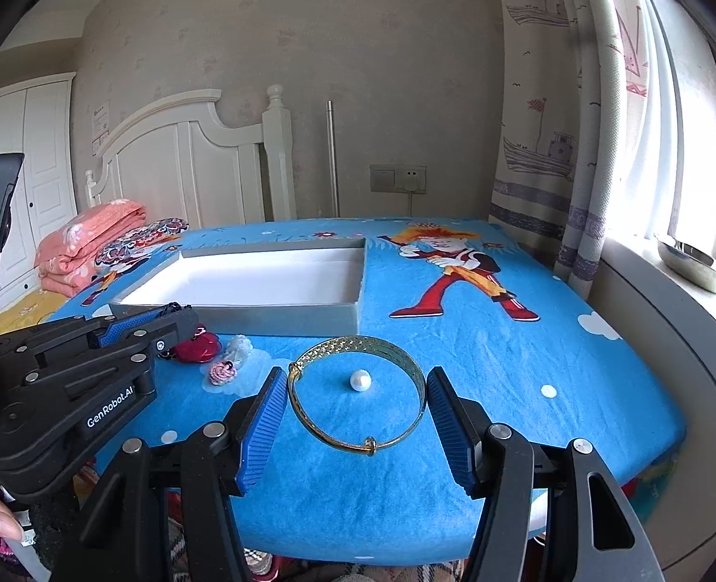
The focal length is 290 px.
<question>How far from the camera would you say the spot at (511, 217) is? I need it in cm.</question>
<answer>Approximately 55.8 cm.</answer>
<question>camera distance: the spot at (273, 95) less than the spot at (287, 232)? Return a boolean.</question>
<answer>False</answer>
<question>which is deeper the spot at (541, 315) or the spot at (510, 145)</question>
<answer>The spot at (510, 145).</answer>
<question>Check: the spot at (259, 437) nearer than 19 cm to camera? Return a boolean.</question>
<answer>True</answer>
<question>I'm wondering how far the spot at (510, 110) is from the spot at (287, 232). I need it in cm.</question>
<answer>Approximately 56.6 cm.</answer>
